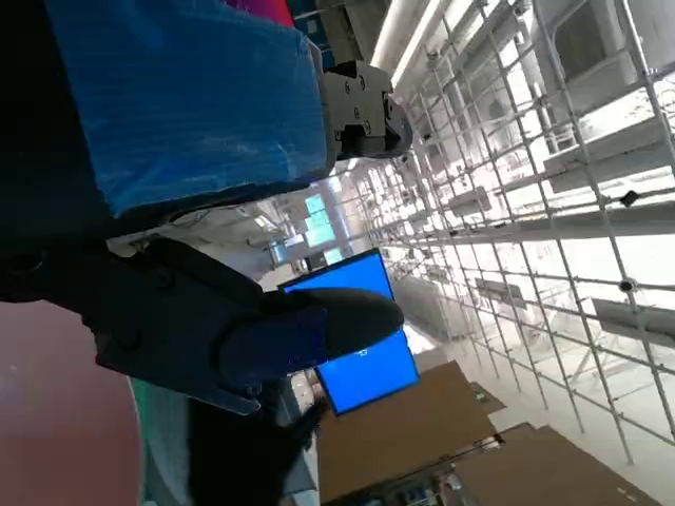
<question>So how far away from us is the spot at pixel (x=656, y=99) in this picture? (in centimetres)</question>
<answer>I'd estimate 232.4 cm.</answer>
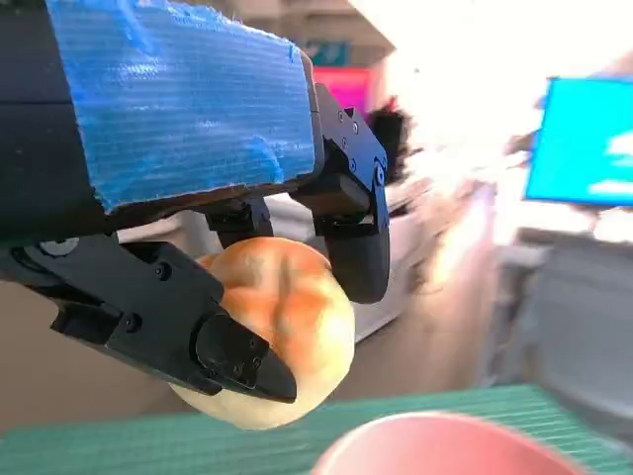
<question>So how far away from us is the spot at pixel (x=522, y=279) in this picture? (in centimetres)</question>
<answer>I'd estimate 103.7 cm.</answer>
